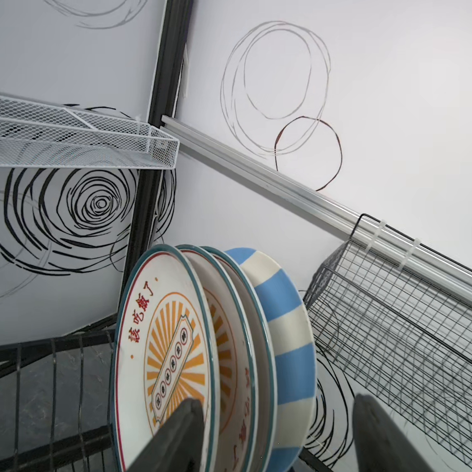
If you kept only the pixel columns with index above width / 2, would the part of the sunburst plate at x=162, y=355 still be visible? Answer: no
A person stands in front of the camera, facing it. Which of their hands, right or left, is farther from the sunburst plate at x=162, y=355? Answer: left
